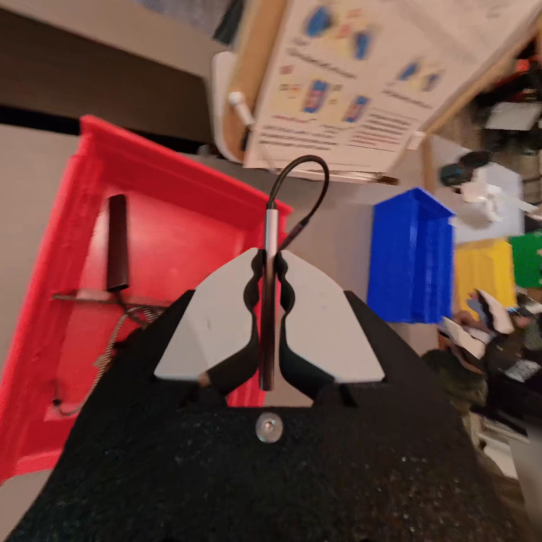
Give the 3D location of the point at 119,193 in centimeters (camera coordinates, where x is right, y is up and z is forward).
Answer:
(-18.1, 9.3, 27.2)

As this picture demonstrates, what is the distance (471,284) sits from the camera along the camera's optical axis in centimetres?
76.6

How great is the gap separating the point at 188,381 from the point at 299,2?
0.790 ft

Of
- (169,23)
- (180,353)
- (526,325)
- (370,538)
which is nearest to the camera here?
(370,538)

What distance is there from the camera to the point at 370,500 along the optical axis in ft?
0.130

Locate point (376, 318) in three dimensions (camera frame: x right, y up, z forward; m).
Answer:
(0.038, -0.017, 0.082)

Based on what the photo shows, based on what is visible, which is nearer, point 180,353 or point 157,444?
point 157,444

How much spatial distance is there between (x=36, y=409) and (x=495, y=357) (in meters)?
0.625

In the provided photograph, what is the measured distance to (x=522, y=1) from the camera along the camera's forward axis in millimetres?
225

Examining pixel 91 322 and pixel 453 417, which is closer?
pixel 453 417

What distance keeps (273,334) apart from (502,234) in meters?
1.574

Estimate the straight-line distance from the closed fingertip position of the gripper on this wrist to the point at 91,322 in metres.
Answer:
0.239

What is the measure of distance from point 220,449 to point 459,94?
0.462 m

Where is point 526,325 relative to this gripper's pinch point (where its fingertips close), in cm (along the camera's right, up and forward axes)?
(106.4, -23.6, 80.2)

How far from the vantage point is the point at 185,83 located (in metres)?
0.321

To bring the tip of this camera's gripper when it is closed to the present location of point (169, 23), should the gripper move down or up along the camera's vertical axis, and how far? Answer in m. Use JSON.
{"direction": "up", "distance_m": 0.326}

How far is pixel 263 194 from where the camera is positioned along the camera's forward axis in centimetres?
27.0

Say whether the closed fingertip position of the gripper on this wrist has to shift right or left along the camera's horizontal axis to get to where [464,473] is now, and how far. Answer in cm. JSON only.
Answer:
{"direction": "right", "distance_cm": 3.9}

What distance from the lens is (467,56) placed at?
257mm

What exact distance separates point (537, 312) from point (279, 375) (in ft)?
3.970

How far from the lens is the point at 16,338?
0.156 m

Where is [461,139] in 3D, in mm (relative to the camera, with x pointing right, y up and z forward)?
(2337, 1605, 2783)

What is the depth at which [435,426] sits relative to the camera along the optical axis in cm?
5.3

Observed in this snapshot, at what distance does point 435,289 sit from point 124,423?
71.2 centimetres

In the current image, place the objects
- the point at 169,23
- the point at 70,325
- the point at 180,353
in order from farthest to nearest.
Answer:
the point at 169,23 → the point at 70,325 → the point at 180,353

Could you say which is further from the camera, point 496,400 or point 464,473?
point 496,400

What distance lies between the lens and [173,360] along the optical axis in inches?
2.63
